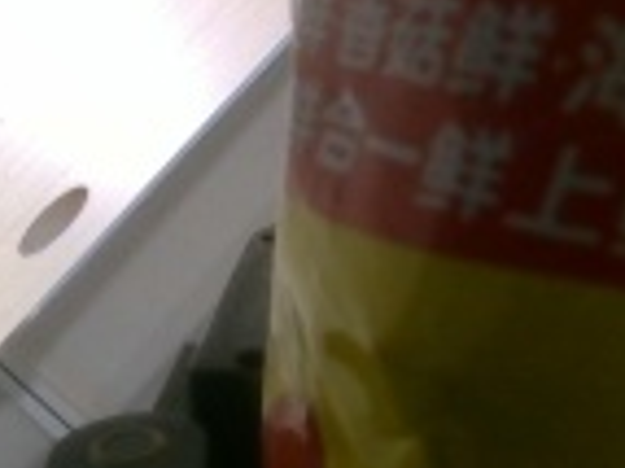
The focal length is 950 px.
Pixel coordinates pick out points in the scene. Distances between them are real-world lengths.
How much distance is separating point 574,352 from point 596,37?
17 mm

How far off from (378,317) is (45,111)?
0.42 metres

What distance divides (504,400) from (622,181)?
14 mm

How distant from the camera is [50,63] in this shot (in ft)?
1.38

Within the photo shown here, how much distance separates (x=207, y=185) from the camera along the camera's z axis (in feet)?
6.95

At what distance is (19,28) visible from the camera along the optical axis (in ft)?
1.23

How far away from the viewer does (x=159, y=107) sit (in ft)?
1.88

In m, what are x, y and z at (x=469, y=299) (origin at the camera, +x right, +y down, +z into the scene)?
(0.009, 0.004, 0.053)

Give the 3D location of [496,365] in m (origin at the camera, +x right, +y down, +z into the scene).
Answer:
(0.010, 0.007, 0.053)

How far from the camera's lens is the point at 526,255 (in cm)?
5.1

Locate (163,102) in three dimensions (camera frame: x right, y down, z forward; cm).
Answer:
(-8.6, -7.8, 57.4)

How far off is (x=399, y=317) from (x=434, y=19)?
17 millimetres

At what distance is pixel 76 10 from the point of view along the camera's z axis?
40.1 cm

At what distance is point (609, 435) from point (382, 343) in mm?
14

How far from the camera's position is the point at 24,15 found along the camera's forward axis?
0.37 metres

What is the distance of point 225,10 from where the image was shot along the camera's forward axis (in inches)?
21.20

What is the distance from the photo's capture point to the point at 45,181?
51.2 cm
